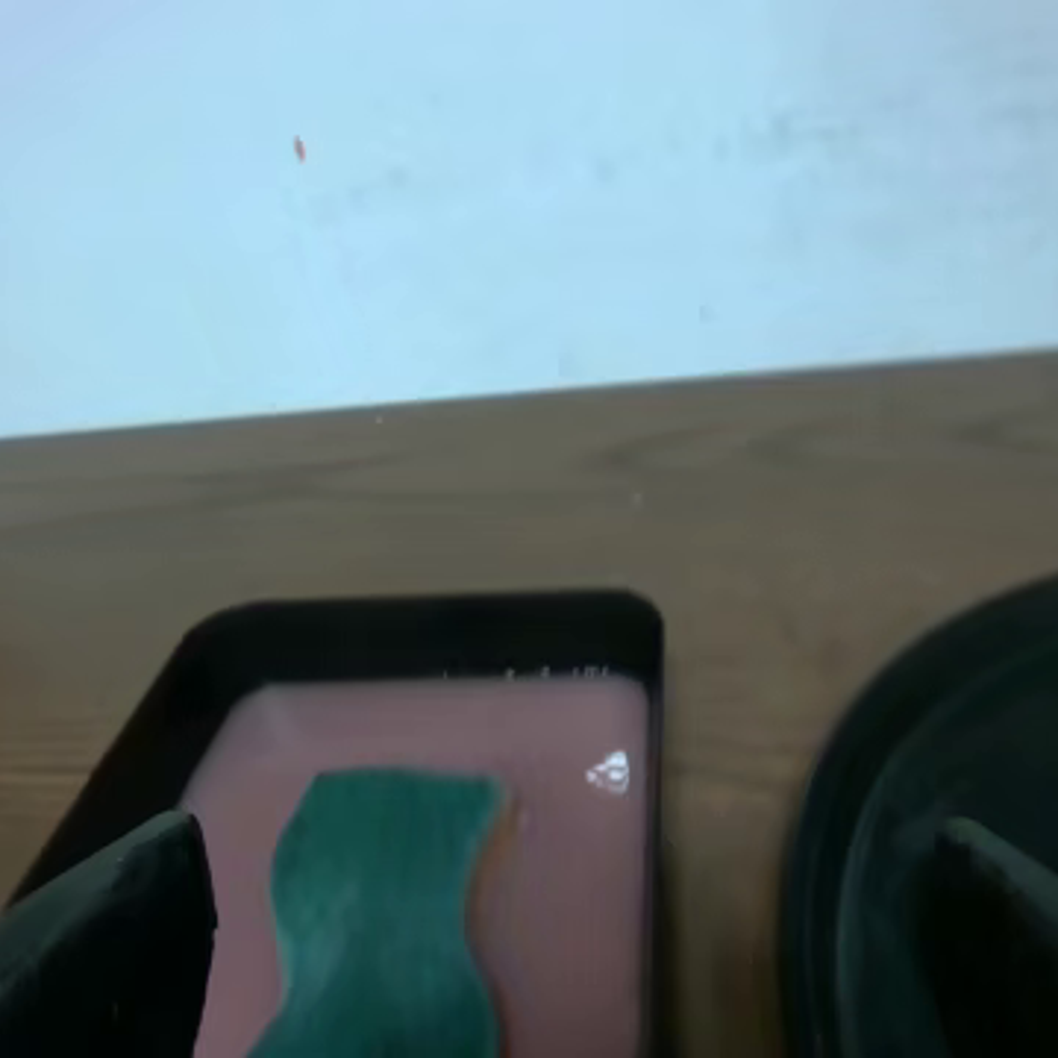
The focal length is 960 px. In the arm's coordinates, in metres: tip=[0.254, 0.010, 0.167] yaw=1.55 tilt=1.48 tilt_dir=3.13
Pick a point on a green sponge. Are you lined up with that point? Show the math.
Green sponge: pixel (386, 894)
Where the gripper would land if it went straight down: below the picture
Gap right in the picture ≈ -0.066 m
Gap up in the picture ≈ 0.114 m
Picture right, in the arm's axes = (cos(yaw), sin(yaw)) = (cos(1.55), sin(1.55)) = (0.021, 1.000)
Picture up, in the arm's axes = (-sin(yaw), cos(yaw)) = (-1.000, 0.021)
Move = gap right · picture right + gap up · picture up = -0.066 · (0.021, 1.000) + 0.114 · (-1.000, 0.021) = (-0.115, -0.064) m
Target = tip + move = (0.254, 0.010) + (-0.115, -0.064) = (0.139, -0.054) m
Length of the move = √((-0.115)² + (-0.064)²) = 0.132 m
Lined up (within 0.02 m)? 0.132 ≥ 0.02, so no
